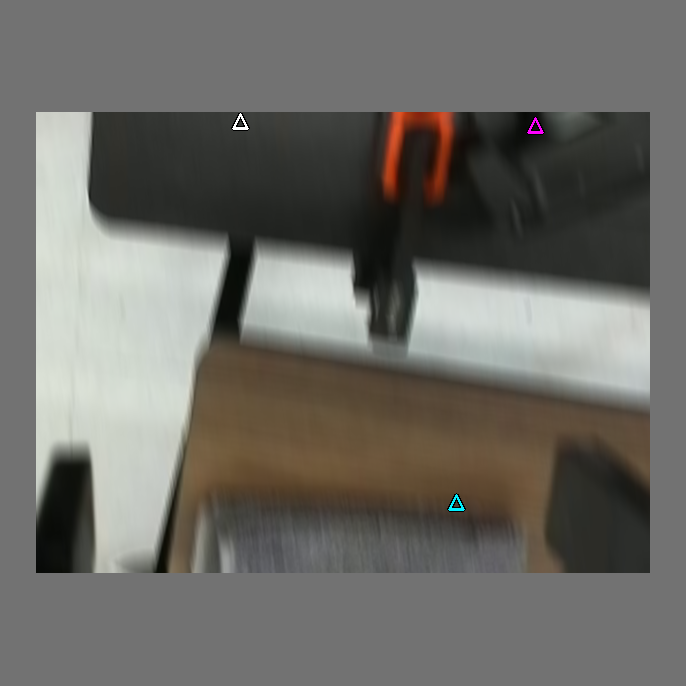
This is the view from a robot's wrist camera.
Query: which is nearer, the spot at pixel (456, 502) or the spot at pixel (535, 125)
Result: spot at pixel (535, 125)
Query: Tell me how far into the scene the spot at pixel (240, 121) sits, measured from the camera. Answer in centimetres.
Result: 42.3
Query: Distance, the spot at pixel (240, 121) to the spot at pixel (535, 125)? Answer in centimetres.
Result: 13.6
